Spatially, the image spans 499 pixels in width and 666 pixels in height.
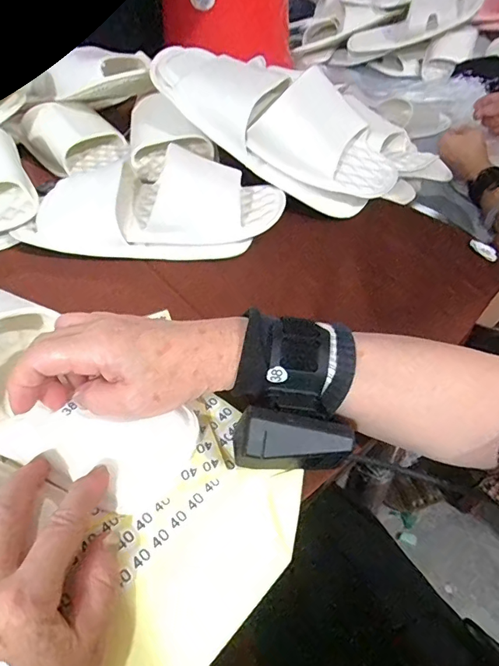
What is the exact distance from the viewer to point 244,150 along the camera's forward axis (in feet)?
1.540

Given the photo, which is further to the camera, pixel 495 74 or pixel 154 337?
pixel 495 74

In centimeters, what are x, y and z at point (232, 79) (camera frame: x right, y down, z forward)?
(-1.8, -28.0, 50.6)

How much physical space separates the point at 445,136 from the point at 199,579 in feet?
2.427

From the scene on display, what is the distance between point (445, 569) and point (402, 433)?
0.900 meters

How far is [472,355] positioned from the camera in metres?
0.301

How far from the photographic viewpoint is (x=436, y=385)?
0.282 metres

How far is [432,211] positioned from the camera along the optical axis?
0.650 meters

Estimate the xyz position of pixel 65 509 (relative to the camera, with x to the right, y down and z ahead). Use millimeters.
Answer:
(-95, 91, 235)

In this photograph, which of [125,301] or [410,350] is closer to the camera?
[410,350]

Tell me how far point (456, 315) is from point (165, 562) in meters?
0.290

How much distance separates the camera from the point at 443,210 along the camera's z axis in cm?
66.8

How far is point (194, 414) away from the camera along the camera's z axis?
0.304 meters

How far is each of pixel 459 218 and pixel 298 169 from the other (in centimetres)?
32.1

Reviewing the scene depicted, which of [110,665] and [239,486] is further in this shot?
[239,486]

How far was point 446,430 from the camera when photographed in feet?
0.937

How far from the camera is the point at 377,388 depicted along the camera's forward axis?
11.13 inches

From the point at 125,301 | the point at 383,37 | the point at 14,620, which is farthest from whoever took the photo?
the point at 383,37

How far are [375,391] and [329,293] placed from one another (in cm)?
13.4

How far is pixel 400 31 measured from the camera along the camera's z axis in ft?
3.391

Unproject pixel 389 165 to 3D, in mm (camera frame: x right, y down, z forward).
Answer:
(155, -185, 506)

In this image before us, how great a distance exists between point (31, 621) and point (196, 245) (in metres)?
0.316

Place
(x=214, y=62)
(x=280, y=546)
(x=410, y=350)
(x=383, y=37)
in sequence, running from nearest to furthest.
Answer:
1. (x=280, y=546)
2. (x=410, y=350)
3. (x=214, y=62)
4. (x=383, y=37)
